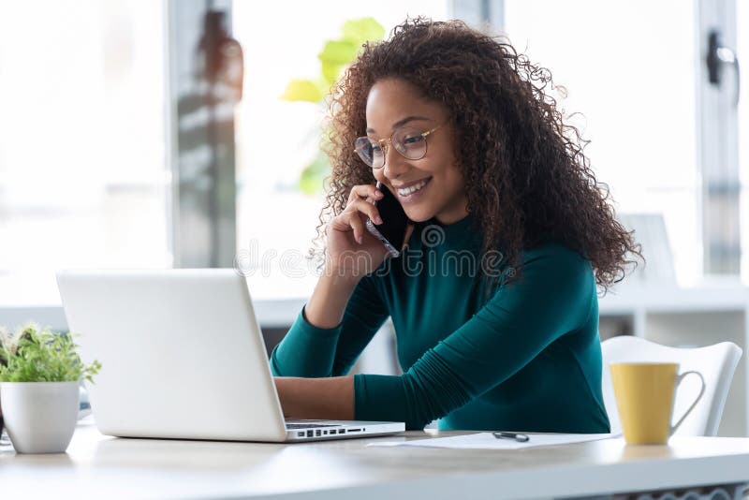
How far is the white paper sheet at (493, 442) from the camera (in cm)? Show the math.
Edges: (376, 441), (594, 441)
True size parallel to the image plane ≈ 28.6 cm
Size in the image = 594 - 376 = 218 px
Focal length ≈ 3670 px
Depth = focal length · true size / size in the image = 3670 · 28.6 / 218 = 481.5 cm
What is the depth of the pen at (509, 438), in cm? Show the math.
Edges: (492, 434), (530, 439)
True size parallel to the image plane ≈ 5.0 cm
Size in the image = √((530 - 492)² + (439 - 434)²) = 38 px
Depth = focal length · true size / size in the image = 3670 · 5.0 / 38 = 482.9 cm
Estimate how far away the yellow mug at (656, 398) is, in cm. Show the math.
Edges: (612, 387), (705, 387)
True size parallel to the image plane ≈ 12.0 cm
Size in the image = 705 - 612 = 93 px
Depth = focal length · true size / size in the image = 3670 · 12.0 / 93 = 473.5 cm
